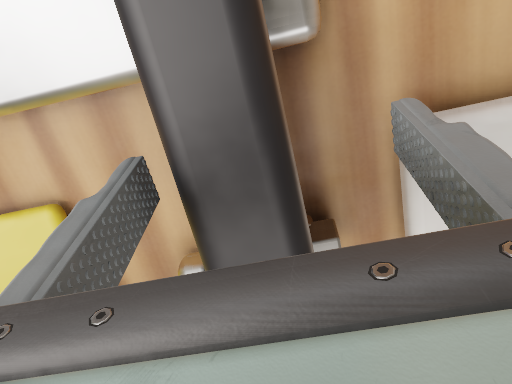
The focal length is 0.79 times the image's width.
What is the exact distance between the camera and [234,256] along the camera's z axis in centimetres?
17.2

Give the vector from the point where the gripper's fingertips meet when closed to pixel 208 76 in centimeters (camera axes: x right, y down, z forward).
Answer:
(-2.2, -2.3, -4.3)

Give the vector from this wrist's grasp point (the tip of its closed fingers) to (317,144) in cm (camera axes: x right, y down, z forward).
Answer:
(2.9, -0.9, 4.5)

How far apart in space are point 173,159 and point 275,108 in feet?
0.144

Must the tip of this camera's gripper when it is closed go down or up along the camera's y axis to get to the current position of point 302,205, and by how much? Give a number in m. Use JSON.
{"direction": "down", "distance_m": 0.023}

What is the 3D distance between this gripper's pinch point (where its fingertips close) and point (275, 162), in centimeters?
3.0

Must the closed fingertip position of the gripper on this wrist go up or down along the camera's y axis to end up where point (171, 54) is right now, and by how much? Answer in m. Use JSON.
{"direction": "up", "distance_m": 0.030}

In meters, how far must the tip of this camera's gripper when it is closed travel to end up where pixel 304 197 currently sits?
0.069

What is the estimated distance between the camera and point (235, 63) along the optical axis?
0.459ft

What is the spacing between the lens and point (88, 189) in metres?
0.247

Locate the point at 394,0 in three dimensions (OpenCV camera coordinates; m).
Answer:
(0.066, -0.091, 0.194)

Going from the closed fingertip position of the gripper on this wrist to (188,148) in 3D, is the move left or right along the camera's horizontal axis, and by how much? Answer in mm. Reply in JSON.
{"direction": "left", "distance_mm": 31}

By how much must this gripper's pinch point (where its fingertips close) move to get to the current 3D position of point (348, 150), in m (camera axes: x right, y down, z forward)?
(0.047, -0.006, 0.046)

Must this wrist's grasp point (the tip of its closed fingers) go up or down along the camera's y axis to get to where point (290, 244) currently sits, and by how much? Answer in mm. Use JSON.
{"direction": "down", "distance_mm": 39}

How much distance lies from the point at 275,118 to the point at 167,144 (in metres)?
0.042

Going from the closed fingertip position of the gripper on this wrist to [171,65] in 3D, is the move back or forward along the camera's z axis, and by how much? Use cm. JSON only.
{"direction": "back", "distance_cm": 4.4}

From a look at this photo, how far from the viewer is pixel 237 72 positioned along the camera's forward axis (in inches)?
5.56

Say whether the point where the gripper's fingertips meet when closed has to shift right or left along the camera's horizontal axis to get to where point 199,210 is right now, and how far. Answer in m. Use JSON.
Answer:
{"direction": "left", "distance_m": 0.028}

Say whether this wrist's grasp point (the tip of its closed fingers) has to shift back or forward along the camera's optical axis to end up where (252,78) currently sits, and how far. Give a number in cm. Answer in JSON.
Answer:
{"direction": "back", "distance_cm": 4.2}

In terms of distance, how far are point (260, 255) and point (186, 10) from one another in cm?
9.7
